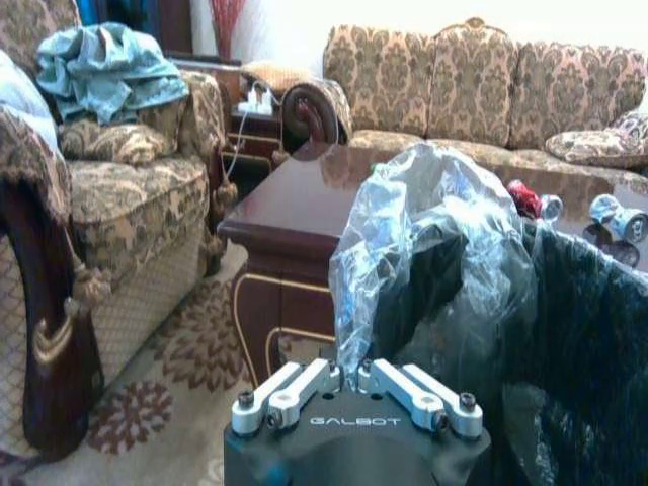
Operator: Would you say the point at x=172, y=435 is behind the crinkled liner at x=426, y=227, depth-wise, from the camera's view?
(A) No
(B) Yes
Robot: B
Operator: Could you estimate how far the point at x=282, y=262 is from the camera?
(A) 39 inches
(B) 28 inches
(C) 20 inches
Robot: B
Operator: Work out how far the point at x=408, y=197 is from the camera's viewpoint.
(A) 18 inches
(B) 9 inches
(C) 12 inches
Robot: B
